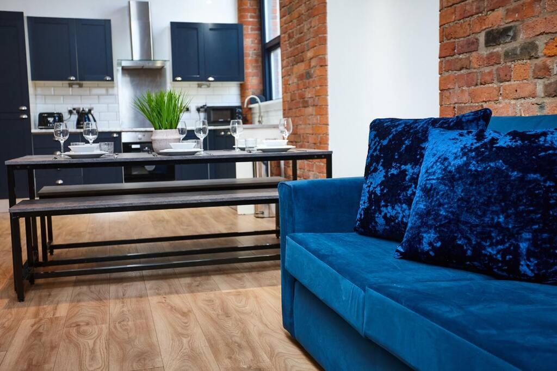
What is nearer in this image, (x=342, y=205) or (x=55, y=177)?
(x=342, y=205)

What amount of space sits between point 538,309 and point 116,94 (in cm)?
627

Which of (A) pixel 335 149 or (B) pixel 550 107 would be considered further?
(A) pixel 335 149

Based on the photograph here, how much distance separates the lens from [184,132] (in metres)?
3.27

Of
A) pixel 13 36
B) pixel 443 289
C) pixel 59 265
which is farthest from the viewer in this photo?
pixel 13 36

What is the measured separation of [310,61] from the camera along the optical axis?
4.64m

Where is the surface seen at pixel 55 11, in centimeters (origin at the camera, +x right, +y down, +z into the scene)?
(-260, -204, 647)

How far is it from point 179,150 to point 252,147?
454 millimetres

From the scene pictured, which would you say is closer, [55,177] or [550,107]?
[550,107]

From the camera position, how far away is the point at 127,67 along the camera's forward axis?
268 inches

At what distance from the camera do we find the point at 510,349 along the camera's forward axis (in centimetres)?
101

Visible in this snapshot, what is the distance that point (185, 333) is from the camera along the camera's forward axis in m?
2.33

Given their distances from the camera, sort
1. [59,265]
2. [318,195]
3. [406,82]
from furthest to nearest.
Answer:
[406,82], [59,265], [318,195]

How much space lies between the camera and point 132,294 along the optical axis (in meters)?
2.92

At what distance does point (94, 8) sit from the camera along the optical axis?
6.58 metres

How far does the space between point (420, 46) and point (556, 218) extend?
291 centimetres

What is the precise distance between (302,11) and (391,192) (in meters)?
3.18

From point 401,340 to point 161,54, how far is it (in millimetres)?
6141

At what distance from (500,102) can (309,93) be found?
7.61 feet

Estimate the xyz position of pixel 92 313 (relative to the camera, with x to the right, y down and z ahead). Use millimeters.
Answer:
(-880, 607, 2615)

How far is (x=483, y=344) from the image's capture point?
105cm

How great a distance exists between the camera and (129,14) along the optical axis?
6.57m

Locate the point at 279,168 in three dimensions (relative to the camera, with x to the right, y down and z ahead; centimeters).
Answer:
(1, -18, 560)
